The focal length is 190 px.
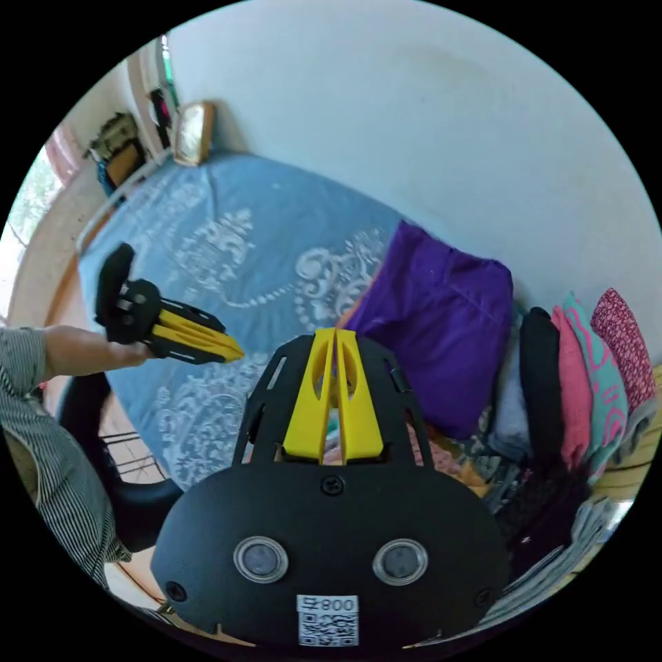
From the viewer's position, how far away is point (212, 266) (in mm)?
563

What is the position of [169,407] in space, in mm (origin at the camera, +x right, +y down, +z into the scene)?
(-511, 217, 447)

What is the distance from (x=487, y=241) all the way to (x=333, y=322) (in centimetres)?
61.4

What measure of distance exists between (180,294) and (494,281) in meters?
0.999

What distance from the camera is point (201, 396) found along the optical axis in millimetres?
465

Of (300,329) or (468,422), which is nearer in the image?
(468,422)

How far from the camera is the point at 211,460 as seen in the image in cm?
42.6

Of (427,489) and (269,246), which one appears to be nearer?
(427,489)

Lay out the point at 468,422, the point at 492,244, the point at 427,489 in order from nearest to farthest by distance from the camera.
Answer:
the point at 427,489 < the point at 468,422 < the point at 492,244

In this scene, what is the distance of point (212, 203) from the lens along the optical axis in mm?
629

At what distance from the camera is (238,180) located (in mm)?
659

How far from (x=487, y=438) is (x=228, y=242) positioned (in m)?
1.079

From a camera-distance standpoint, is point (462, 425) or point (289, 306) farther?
point (289, 306)

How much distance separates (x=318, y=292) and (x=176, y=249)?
634 millimetres

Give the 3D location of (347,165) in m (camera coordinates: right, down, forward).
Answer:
(0.047, -0.664, 0.573)

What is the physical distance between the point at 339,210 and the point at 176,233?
0.706 meters

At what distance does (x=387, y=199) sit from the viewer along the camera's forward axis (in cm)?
61.9

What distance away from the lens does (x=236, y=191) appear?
0.642m

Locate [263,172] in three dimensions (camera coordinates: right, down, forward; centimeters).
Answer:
(-33.3, -76.4, 66.6)

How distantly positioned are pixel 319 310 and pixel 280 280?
6.16 inches

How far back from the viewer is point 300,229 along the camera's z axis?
59.5 cm

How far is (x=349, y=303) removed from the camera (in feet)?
1.783

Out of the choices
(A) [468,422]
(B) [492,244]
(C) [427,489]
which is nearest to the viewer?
(C) [427,489]
